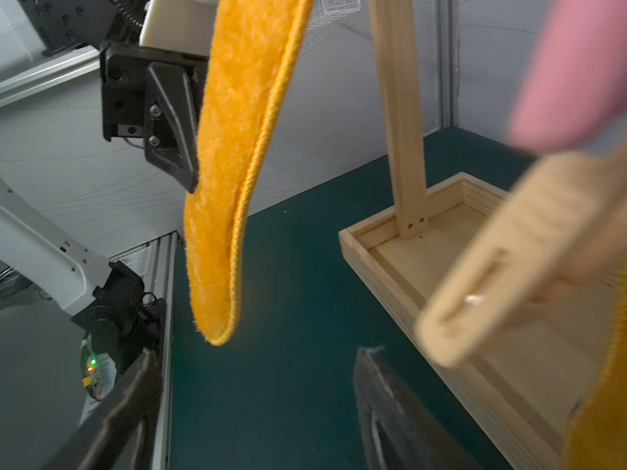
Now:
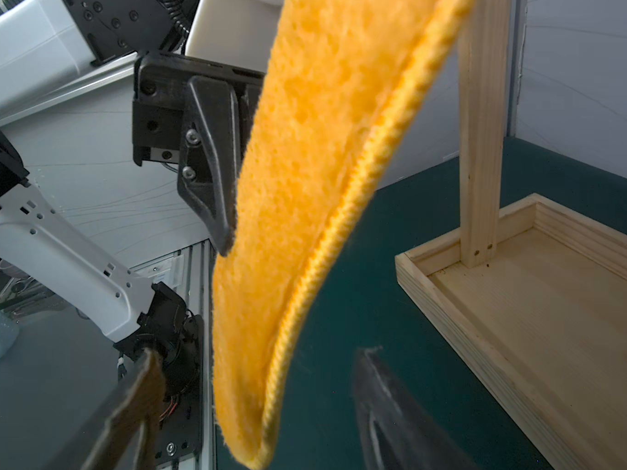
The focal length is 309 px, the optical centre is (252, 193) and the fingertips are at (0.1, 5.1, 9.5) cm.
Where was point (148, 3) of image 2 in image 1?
[92, 1]
